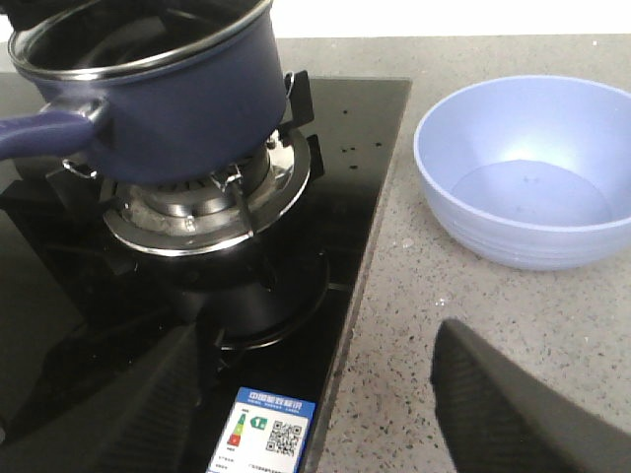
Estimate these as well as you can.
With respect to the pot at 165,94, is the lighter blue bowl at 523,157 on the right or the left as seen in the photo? right
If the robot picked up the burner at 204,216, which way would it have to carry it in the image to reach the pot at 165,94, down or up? up
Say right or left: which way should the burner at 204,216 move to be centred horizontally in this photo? right
